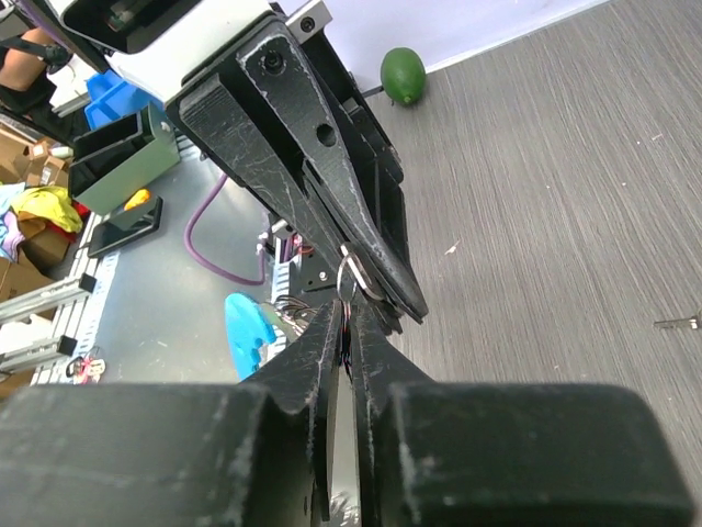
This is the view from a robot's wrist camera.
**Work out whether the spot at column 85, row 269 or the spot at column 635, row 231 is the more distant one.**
the spot at column 85, row 269

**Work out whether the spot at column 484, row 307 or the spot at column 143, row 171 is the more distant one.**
the spot at column 143, row 171

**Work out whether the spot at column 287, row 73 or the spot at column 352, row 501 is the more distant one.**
the spot at column 352, row 501

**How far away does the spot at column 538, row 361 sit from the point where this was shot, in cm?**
39.5 cm

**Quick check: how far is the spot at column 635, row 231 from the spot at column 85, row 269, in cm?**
84.8 cm

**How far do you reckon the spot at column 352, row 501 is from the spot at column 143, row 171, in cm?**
67.9 cm

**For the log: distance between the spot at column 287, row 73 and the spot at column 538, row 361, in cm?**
34.6 cm

